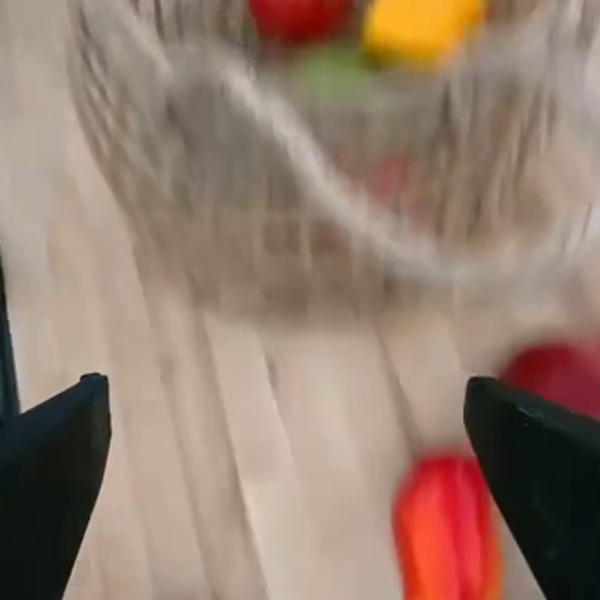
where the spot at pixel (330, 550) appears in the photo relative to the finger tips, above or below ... Below
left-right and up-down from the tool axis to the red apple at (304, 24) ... Right by 34mm, up by 112mm
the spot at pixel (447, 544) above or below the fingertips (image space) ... Below
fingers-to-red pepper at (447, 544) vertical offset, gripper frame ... Down by 186mm
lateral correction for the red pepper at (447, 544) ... Right
